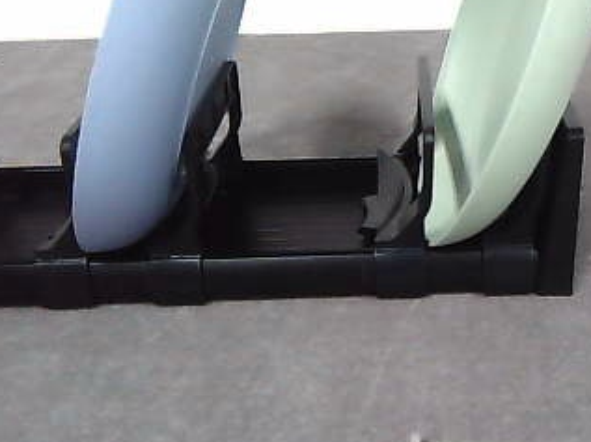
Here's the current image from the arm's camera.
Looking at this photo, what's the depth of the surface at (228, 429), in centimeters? 31.2 centimeters
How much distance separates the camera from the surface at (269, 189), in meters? 0.473 meters
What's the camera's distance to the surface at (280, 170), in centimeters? 47.1 centimeters
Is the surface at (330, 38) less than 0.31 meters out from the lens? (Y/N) N
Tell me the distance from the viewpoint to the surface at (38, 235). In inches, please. 17.7 inches
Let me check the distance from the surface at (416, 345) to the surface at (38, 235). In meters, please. 0.210 meters
